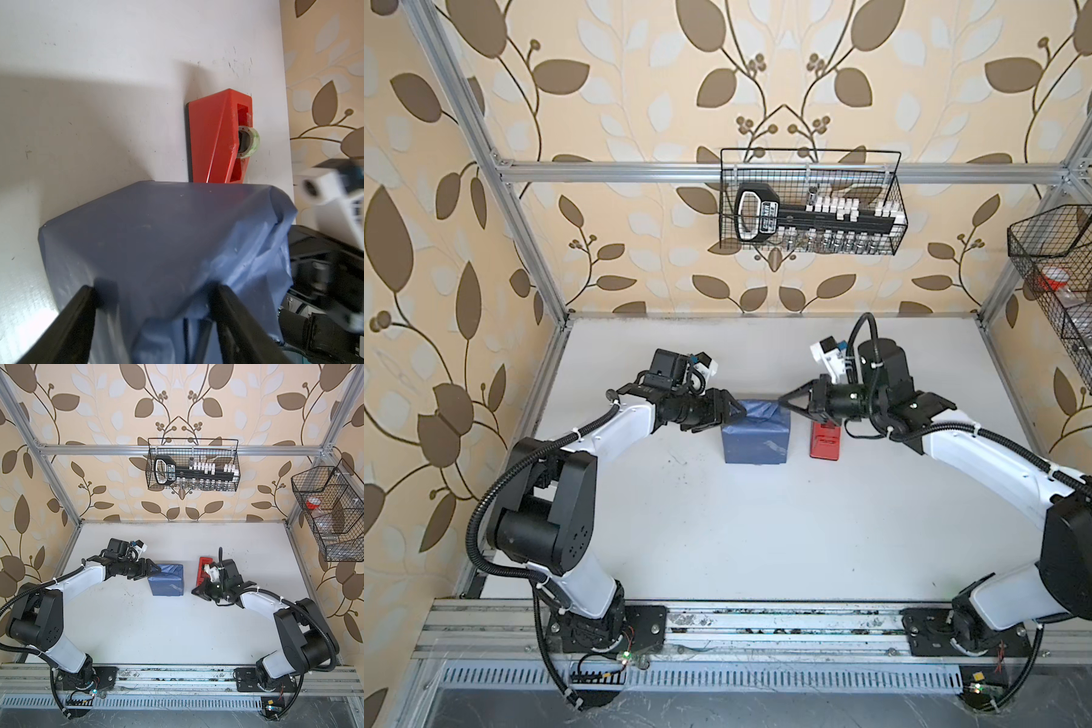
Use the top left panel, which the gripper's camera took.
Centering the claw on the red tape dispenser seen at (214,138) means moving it 2.9 inches right and 0.8 inches up.
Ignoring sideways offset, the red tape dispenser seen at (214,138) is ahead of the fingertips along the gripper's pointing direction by 7.1 inches.
